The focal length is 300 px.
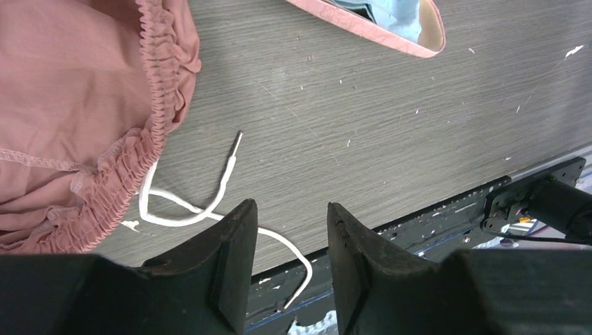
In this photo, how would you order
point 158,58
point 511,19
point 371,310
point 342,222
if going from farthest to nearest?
point 511,19 → point 158,58 → point 342,222 → point 371,310

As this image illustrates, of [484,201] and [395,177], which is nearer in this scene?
[395,177]

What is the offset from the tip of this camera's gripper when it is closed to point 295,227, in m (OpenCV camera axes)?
(0.002, 0.038, 0.145)

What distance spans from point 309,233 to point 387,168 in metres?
0.103

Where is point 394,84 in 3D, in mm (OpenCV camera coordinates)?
(87, -76, 267)

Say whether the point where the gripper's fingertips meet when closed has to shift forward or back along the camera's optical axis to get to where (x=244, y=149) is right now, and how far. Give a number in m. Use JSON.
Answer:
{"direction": "forward", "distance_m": 0.088}

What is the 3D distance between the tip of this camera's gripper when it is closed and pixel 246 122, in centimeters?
10.1

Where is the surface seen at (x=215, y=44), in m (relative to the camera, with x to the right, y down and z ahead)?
(-0.053, -0.082, 0.197)

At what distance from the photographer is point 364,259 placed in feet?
0.243

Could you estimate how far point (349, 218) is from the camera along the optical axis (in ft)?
0.374

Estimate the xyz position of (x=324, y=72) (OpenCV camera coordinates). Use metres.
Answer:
(0.022, -0.076, 0.236)

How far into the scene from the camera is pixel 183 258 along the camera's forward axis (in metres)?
0.076

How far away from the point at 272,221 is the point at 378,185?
0.384 ft

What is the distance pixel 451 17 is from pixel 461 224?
274mm

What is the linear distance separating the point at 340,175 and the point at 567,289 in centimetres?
25.7

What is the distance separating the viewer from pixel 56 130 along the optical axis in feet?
0.573

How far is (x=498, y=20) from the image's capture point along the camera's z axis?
283mm

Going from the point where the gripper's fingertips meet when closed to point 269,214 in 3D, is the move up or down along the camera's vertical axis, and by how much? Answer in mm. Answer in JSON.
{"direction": "down", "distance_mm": 23}

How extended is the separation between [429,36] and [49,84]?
0.245 meters

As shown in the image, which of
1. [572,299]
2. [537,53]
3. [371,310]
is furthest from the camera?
[537,53]

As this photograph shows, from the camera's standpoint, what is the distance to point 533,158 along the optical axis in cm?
41.6

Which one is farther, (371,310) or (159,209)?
(159,209)

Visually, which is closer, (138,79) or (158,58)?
(158,58)

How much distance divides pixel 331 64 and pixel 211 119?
102 millimetres

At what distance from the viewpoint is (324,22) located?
219 millimetres

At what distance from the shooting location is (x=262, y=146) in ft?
0.796

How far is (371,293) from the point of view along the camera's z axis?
61 millimetres
